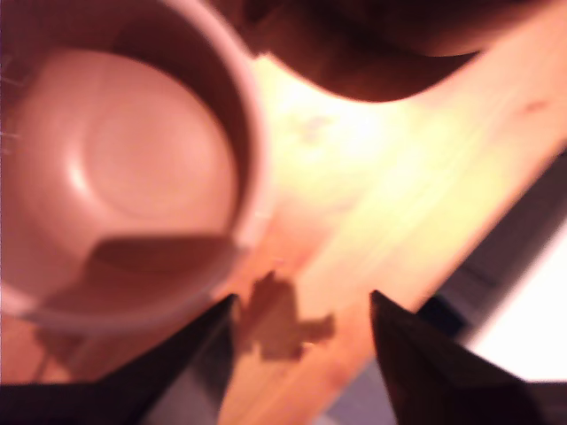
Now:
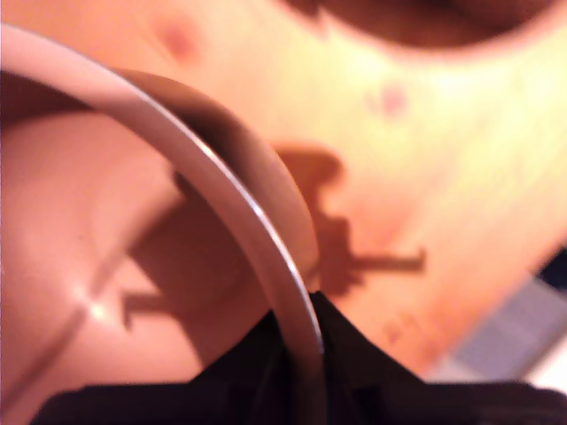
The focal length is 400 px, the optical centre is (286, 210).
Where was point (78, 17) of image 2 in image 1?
out of view
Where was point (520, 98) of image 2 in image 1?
[425, 132]
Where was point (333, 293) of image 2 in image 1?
[243, 311]
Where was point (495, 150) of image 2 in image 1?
[403, 176]
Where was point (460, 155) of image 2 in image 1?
[374, 177]
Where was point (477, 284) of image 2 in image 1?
hidden
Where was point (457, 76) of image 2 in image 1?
[375, 106]
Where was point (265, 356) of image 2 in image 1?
on the gripper
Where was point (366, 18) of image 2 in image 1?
[300, 40]
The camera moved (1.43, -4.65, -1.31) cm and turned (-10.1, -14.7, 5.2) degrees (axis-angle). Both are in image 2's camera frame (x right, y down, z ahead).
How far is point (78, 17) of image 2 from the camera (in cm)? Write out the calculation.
Match in image 1: out of view, so can't triangulate
Depth ≈ 30.6 cm
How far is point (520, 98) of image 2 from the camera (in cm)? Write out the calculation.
Match in image 1: (425, 132)
Lens distortion: small
Corrected for the turn = (425, 132) rotated by (10.1, 14.7, -5.2) degrees = (554, 18)
Shift in y = 18 − 98 = -80 px
Pixels from centre = 18 − 210 = -192 px
Depth = (focal length × move down − pixels from centre × move ahead) / shift = (400 × (-4.65) − (-192) × (-1.31)) / (-80) = (-1860 − 251.52) / (-80) = -2111.52 / (-80) = 26.4 cm
